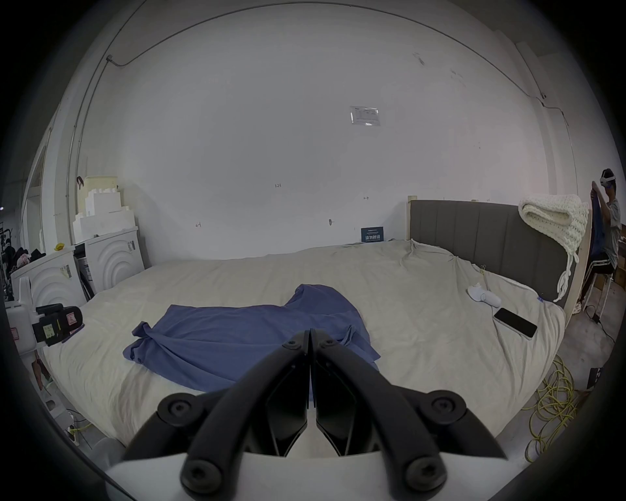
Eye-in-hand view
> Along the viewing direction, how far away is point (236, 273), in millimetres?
905
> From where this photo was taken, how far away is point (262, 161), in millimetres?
1148
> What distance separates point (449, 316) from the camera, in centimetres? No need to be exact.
40
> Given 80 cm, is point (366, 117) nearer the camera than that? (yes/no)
no
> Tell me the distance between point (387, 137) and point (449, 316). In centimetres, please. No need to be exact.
128
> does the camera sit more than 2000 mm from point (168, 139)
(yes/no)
no
